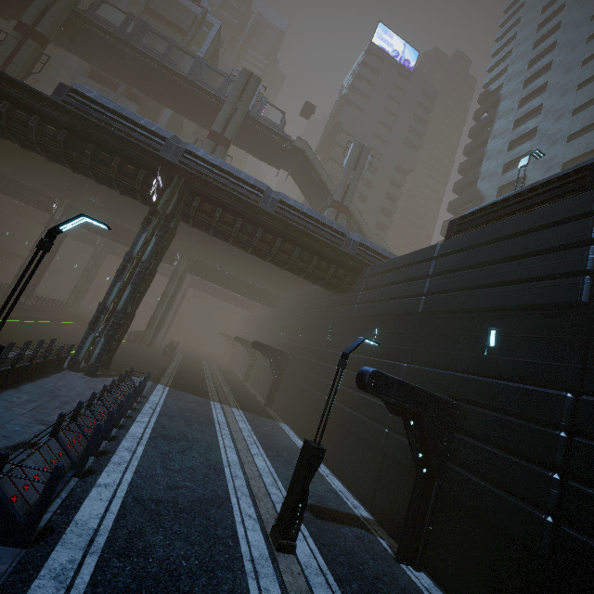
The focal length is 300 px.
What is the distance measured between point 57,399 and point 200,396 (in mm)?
9831

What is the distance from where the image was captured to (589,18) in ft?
98.2

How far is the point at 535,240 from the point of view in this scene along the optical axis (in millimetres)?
9617

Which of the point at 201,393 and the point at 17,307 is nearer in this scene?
the point at 201,393

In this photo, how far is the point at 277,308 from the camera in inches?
1540

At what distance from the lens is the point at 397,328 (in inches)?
575

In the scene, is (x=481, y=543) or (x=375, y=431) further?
(x=375, y=431)

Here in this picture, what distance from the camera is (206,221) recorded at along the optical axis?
18.0 m

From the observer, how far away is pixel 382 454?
1213 centimetres

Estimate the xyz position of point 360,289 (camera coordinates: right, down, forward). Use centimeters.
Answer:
(417, -52, 1947)

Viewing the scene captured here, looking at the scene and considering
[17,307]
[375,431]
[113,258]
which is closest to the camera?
[375,431]

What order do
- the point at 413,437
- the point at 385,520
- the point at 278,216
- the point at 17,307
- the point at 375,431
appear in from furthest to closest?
the point at 17,307 → the point at 278,216 → the point at 375,431 → the point at 385,520 → the point at 413,437

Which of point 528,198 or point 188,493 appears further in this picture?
point 528,198

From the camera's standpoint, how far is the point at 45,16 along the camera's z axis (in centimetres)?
2500

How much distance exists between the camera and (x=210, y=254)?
3272cm

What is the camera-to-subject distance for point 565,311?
322 inches

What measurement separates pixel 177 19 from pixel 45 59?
18.7 m

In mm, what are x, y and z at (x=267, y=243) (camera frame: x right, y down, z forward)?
(-1849, -3375, 18781)

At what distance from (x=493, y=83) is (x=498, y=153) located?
48.3 ft

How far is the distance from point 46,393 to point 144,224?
9489 mm

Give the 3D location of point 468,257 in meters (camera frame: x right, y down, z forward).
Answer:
(6.91, -1.59, 11.98)

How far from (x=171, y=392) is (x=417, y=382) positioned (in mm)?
14427

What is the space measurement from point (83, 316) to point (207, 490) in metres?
44.6
